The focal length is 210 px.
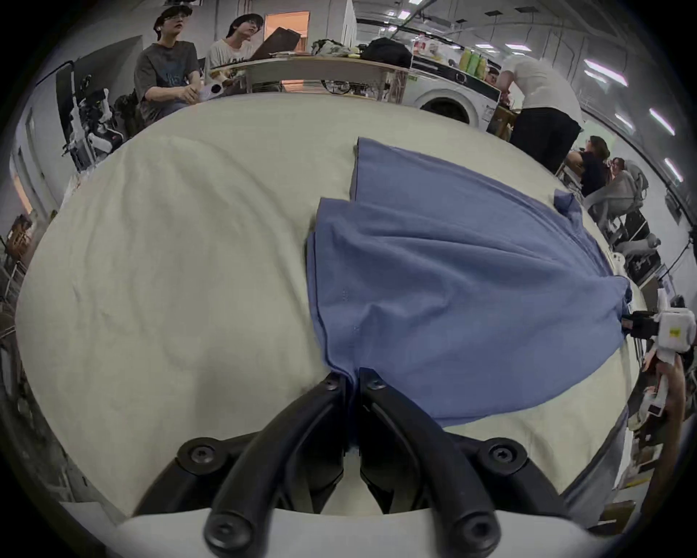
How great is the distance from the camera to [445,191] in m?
0.204

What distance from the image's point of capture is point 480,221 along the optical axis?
0.195 metres

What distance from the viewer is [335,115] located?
33.7cm

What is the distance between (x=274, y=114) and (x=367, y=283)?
428mm

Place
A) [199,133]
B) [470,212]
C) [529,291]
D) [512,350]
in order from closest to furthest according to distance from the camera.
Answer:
[512,350] → [529,291] → [470,212] → [199,133]

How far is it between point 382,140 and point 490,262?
243 mm

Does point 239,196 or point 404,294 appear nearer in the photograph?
point 404,294

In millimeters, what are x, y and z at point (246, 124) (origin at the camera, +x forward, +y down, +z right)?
(276, -281, -186)

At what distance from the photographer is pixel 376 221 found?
0.511ft

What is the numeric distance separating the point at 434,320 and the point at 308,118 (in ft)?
1.297

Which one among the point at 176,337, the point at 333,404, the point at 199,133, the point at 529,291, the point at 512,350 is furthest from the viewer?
the point at 199,133

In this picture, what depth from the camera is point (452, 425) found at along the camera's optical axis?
111 mm

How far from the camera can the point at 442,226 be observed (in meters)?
0.169

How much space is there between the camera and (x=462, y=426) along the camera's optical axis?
11.1 cm

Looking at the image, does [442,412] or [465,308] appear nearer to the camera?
[442,412]

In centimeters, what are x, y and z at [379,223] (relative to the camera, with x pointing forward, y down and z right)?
(15.6, -4.4, 2.4)

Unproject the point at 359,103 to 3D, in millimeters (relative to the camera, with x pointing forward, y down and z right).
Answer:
(471, -527, 31)

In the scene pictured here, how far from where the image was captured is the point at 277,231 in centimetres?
14.6

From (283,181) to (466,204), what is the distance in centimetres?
20.0

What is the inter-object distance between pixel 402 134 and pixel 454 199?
0.672ft

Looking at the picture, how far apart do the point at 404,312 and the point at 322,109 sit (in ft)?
1.584

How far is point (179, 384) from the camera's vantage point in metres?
0.088
